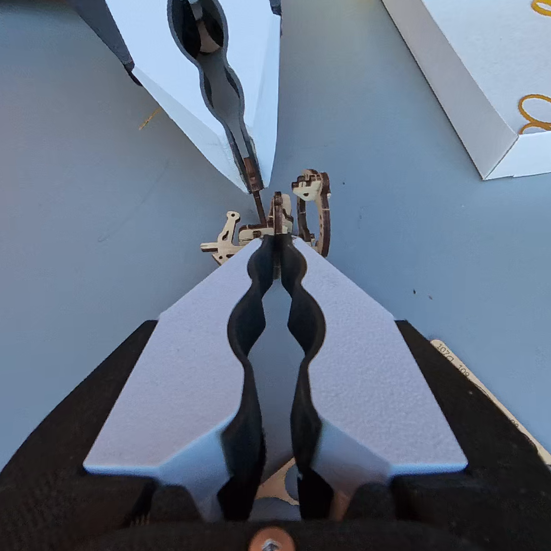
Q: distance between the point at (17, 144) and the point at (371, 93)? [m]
About 0.208 m

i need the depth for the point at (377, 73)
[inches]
About 10.1 in

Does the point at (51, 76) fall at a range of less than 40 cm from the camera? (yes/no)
Yes

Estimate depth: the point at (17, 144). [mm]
About 214 mm

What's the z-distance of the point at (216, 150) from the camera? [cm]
About 16.0 cm

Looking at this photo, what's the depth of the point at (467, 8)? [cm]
About 29.3 cm

